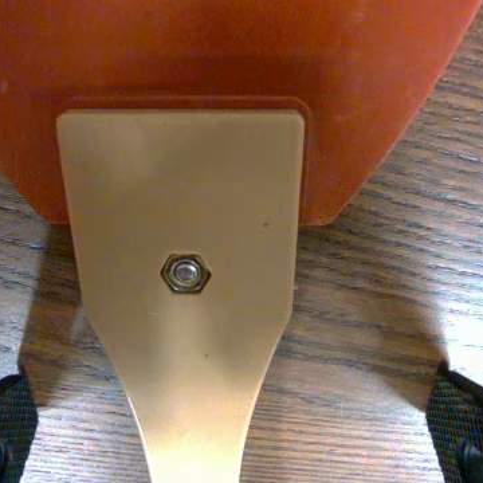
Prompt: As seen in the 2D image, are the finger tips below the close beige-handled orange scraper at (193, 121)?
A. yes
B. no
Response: A

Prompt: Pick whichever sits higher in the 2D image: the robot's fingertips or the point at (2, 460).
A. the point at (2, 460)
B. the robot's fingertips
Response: B

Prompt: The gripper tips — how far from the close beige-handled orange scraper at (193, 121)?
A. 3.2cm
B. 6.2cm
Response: B

